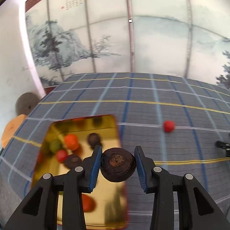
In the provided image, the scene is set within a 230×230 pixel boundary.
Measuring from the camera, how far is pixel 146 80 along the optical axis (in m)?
0.51

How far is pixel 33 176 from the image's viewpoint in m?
0.14

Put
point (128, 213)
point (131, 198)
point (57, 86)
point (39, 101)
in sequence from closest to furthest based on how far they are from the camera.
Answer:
point (128, 213) < point (131, 198) < point (57, 86) < point (39, 101)

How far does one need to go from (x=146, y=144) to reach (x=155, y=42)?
828mm

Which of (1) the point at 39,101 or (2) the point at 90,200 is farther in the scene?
(1) the point at 39,101

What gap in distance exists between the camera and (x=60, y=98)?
45.7 cm

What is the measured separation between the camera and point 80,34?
901mm

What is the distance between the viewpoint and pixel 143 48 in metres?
0.75

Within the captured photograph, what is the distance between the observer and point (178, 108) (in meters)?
0.33

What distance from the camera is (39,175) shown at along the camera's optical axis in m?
0.16

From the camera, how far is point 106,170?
0.312 feet

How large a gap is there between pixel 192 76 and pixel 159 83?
0.59m

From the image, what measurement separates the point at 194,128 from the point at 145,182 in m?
0.28

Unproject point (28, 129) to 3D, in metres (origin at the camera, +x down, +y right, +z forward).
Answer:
(0.050, -0.330, 0.318)

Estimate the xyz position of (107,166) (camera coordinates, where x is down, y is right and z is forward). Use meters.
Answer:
(0.050, -0.008, 0.096)

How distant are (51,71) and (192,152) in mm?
1658

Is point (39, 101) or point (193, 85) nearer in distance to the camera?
point (193, 85)
